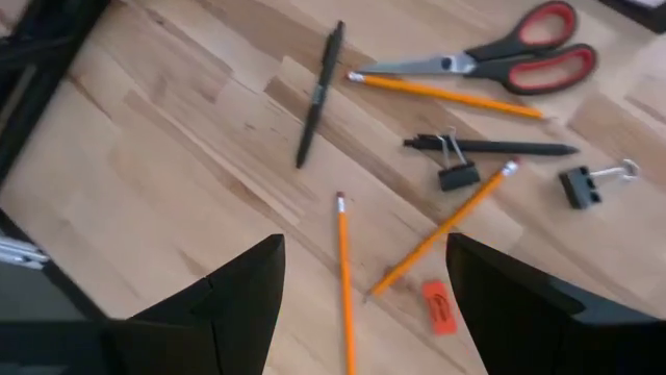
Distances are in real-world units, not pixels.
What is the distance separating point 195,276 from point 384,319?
0.203m

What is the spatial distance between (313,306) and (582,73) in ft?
1.028

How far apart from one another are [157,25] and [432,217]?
35.5cm

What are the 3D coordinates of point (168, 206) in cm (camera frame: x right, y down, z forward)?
(-18.6, 2.0, 36.5)

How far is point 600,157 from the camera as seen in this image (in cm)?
27.8

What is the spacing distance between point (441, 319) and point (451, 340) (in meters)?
0.022

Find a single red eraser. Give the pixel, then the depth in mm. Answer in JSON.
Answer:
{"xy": [438, 306], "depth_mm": 303}

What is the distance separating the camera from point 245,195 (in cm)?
34.5

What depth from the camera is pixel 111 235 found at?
38.2 cm

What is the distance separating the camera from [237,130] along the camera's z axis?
347mm

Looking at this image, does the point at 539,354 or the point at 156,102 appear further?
the point at 156,102

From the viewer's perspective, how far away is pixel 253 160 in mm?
343

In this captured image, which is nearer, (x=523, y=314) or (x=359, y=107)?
(x=523, y=314)

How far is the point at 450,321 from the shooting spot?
0.302 meters

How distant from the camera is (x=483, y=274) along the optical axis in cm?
8.3

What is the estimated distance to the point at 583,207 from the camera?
27.2 cm

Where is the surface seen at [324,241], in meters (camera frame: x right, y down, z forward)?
(-0.015, 0.051, 0.328)

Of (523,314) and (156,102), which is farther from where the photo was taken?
(156,102)
